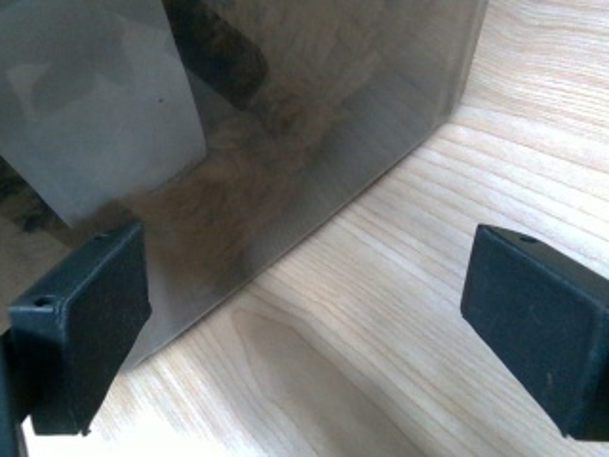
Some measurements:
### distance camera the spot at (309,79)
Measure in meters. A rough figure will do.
0.10m

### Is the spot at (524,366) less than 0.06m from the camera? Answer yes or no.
No

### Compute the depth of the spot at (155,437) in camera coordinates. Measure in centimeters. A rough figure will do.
14cm

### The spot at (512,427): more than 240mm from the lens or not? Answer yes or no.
No

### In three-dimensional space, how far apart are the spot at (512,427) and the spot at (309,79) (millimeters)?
109mm

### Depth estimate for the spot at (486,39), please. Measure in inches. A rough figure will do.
8in

